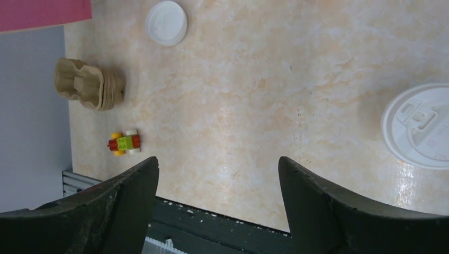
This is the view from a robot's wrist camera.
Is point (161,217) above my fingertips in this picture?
No.
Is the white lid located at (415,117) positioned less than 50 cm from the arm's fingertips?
Yes.
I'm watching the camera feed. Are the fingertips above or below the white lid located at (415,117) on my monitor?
Below.
